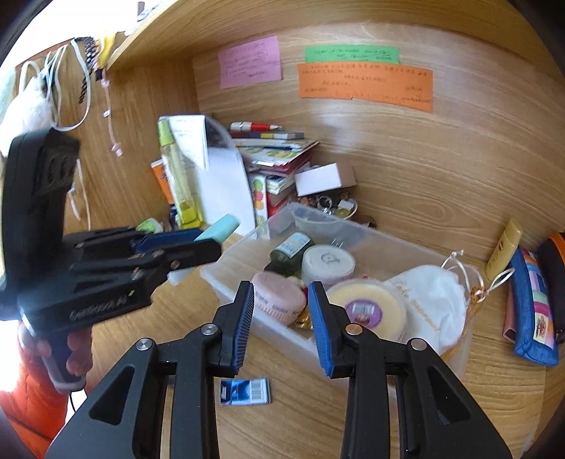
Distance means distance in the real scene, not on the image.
Question: What distance is there between pixel (x=216, y=248) and pixel (x=405, y=262)? Reply in plain English.
Answer: That's roughly 20.9 centimeters.

Question: Tell me how far into the scene pixel (x=189, y=264) sits, measured from the camera. Reply in plain English.
Answer: Its depth is about 13.4 centimeters.

Question: In terms of depth, which comes first from the camera: pixel (x=219, y=327) or pixel (x=216, y=248)? Reply in plain English.
Answer: Pixel (x=219, y=327) is closest.

Question: nearer the camera? pixel (x=357, y=76) or pixel (x=153, y=88)
Reply in plain English.
Answer: Looks like pixel (x=357, y=76).

Question: How far from the camera would you say pixel (x=175, y=89) is? Reply in plain English.
Answer: The camera is 35.7 centimeters from pixel (x=175, y=89).

Question: From where this photo was taken, how far away is pixel (x=405, y=262)? Reply in plain English.
Answer: I'd say 22.5 centimeters.

Question: Find the real distance, not the image one, between pixel (x=357, y=76) and pixel (x=219, y=327). Reply in plain English.
Answer: The distance is about 33.8 centimeters.

